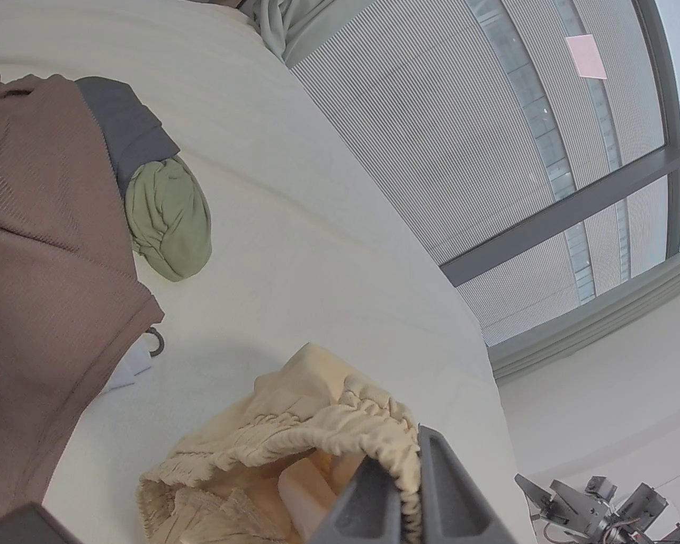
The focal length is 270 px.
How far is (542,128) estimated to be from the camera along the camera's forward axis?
0.970 m

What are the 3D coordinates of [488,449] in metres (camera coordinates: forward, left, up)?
(0.670, -0.440, -0.560)

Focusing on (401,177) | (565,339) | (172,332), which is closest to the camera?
(172,332)

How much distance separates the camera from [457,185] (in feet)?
4.006

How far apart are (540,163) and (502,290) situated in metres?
0.768

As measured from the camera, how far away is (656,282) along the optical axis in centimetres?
104.9

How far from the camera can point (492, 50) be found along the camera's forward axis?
0.825 meters

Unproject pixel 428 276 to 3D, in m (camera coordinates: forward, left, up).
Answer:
(1.073, -0.354, -0.018)

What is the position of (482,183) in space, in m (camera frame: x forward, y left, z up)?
(1.192, -0.679, 0.450)

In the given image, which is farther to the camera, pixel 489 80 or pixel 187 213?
pixel 489 80

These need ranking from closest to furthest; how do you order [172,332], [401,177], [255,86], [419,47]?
[172,332] → [255,86] → [419,47] → [401,177]

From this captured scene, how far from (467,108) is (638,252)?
150.4cm

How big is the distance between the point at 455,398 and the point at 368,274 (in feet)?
1.421

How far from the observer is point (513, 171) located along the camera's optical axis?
1.126 meters

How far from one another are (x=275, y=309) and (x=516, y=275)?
1494 millimetres

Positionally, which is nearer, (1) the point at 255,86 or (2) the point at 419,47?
(1) the point at 255,86

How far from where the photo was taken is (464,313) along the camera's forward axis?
130.2 centimetres

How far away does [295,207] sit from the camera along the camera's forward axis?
51.7 cm

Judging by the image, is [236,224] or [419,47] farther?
[419,47]

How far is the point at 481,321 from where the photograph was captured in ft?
5.294

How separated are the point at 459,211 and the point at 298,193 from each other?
1031mm

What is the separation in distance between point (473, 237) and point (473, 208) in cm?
17.7

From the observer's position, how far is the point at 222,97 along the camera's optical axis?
476mm
